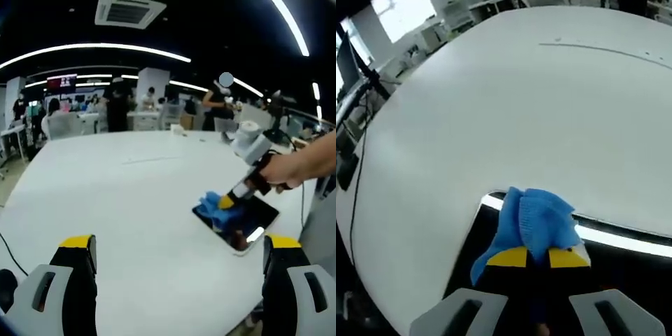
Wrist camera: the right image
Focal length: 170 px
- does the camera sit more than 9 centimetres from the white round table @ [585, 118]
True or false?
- true
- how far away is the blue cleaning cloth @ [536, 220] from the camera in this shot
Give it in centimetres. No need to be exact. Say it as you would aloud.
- ten centimetres
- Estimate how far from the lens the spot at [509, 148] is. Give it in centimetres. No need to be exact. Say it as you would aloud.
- nineteen centimetres
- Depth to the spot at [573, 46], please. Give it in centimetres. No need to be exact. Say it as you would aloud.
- twenty-seven centimetres
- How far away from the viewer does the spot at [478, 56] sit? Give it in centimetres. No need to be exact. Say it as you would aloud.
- thirty-five centimetres
